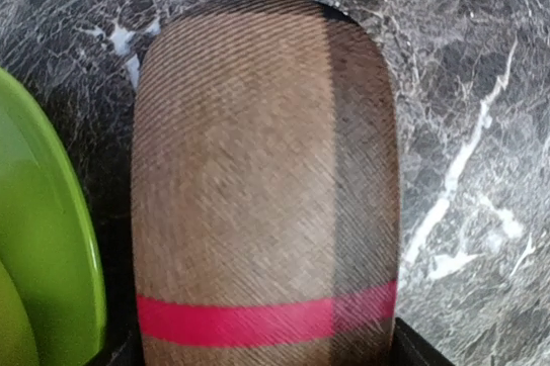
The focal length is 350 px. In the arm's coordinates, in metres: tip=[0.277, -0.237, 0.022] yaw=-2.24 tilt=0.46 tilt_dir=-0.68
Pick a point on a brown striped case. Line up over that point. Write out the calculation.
Brown striped case: at (266, 186)
Where the gripper would land: (266, 340)
Error right in the image ≈ 0.000 m
Error up in the image ≈ 0.047 m
Image right, in the arm's axes = (cos(yaw), sin(yaw)) = (cos(-2.24), sin(-2.24)) = (-0.620, -0.784)
Image up, in the arm's axes = (-sin(yaw), cos(yaw)) = (0.784, -0.620)
Move = error right × image right + error up × image up = 0.000 × (-0.620, -0.784) + 0.047 × (0.784, -0.620) = (0.037, -0.029) m
New position = tip + move = (0.277, -0.237) + (0.037, -0.029) = (0.314, -0.266) m
Length of the move = √(0.037² + (-0.029)²) = 0.047 m
Lined up already (within 0.02 m)? 0.047 ≥ 0.02, so no
